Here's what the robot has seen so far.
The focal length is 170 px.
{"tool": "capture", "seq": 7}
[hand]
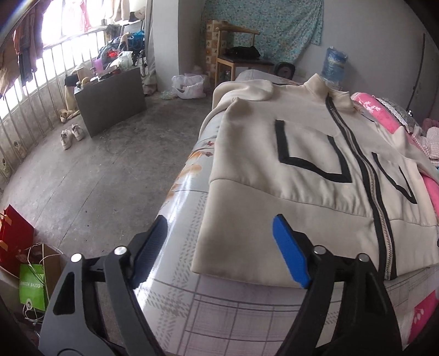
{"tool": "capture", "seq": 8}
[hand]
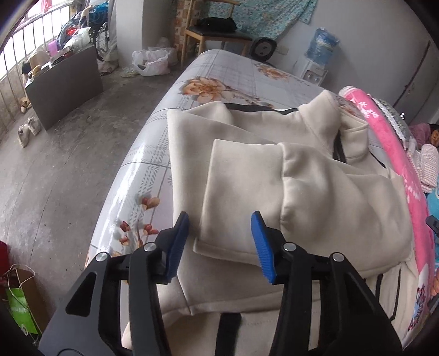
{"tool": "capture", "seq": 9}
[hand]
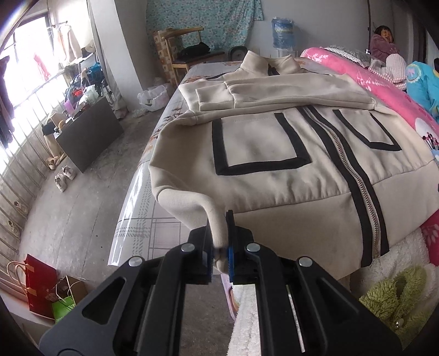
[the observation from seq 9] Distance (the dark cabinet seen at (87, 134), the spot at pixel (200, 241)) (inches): 57.0
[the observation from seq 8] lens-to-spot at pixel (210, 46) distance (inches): 50.7
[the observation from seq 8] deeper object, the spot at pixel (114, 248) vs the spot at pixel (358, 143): spot at pixel (358, 143)
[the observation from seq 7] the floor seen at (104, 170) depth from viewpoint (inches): 32.3
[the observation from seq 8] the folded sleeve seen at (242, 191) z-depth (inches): 5.2
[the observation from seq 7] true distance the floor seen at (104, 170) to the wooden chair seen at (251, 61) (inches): 51.7
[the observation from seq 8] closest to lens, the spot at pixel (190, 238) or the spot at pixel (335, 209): spot at pixel (190, 238)
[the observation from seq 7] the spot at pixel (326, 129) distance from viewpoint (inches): 11.8
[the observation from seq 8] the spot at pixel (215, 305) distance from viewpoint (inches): 3.8
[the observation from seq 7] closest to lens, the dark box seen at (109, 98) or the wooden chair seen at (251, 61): dark box
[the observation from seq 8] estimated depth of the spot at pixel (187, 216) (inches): 4.6
